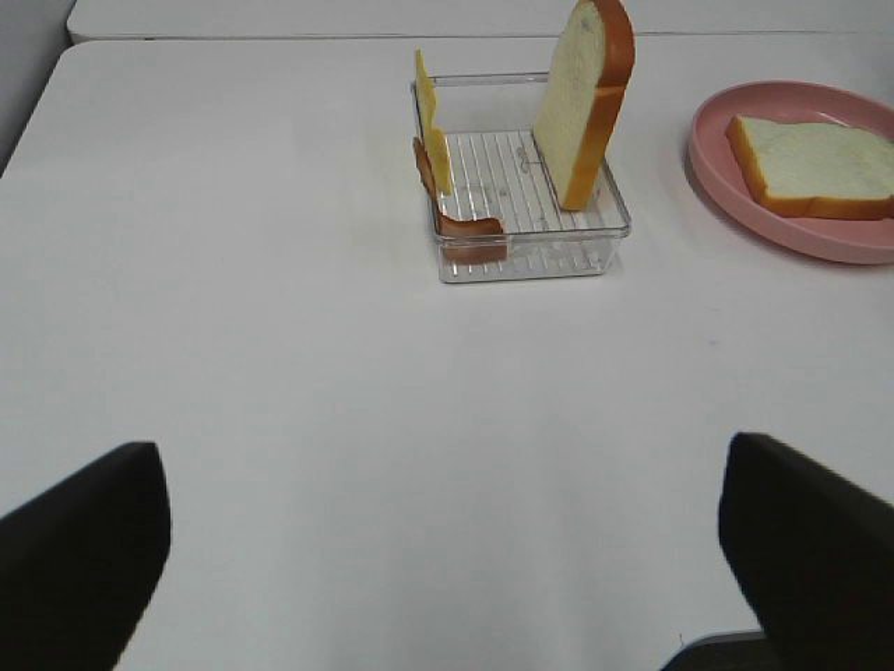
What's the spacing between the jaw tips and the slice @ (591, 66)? 0.409 meters away.
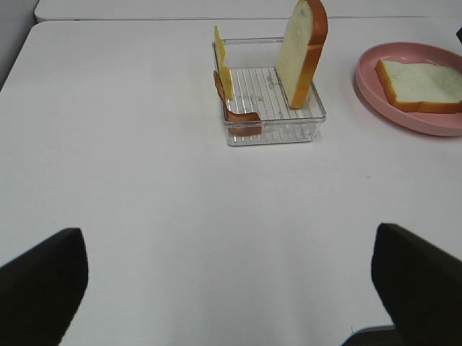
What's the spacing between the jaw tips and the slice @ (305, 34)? 0.409 meters away.
